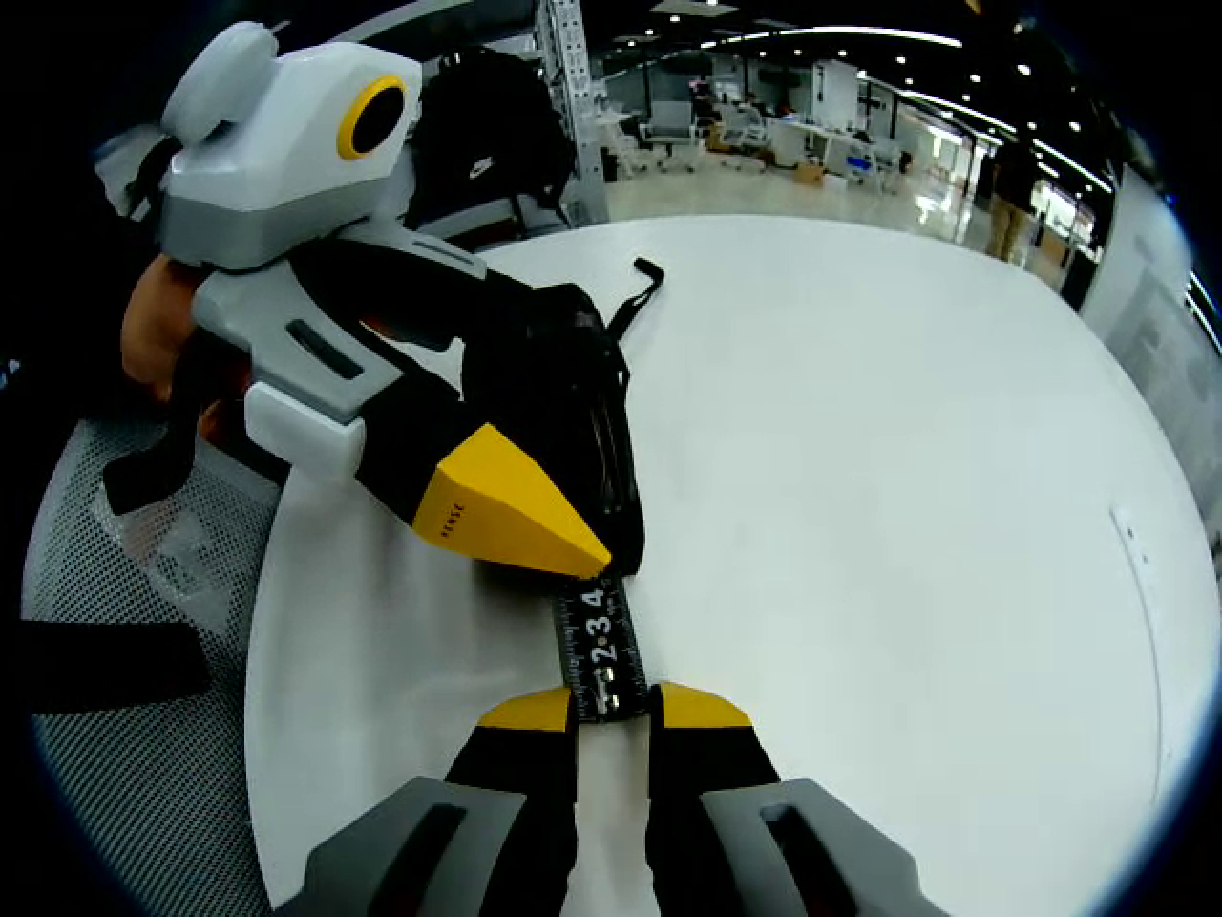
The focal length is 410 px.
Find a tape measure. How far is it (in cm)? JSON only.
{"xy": [600, 658], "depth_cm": 11.0}
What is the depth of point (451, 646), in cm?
14.5
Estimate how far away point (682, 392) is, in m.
0.208
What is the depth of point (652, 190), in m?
2.541
